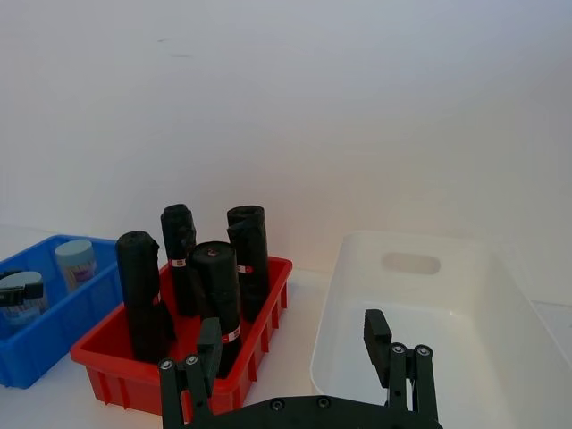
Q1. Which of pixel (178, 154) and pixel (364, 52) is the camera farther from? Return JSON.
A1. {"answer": "pixel (178, 154)"}

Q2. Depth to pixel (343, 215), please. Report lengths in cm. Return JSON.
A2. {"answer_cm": 56.7}

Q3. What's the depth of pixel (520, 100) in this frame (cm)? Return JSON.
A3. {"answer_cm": 44.4}

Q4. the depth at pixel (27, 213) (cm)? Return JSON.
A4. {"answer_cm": 76.2}

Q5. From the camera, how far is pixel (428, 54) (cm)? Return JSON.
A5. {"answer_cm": 45.3}

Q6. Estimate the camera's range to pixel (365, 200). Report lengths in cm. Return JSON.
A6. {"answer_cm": 54.8}

